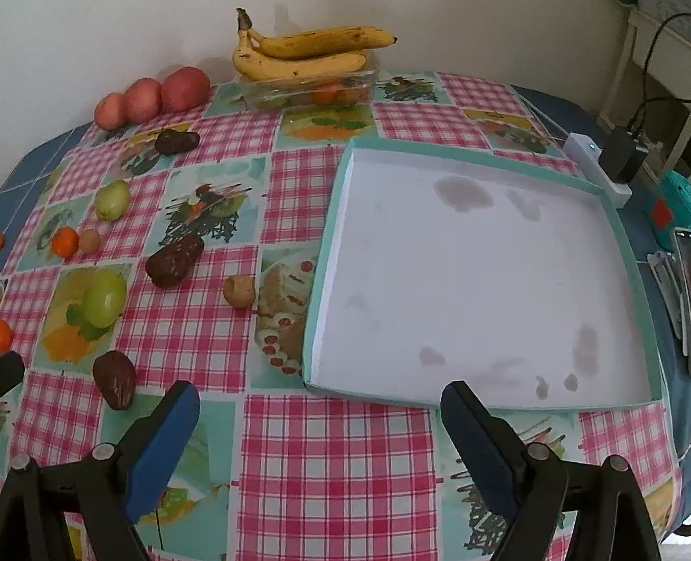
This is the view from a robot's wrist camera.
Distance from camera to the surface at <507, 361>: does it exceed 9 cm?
Yep
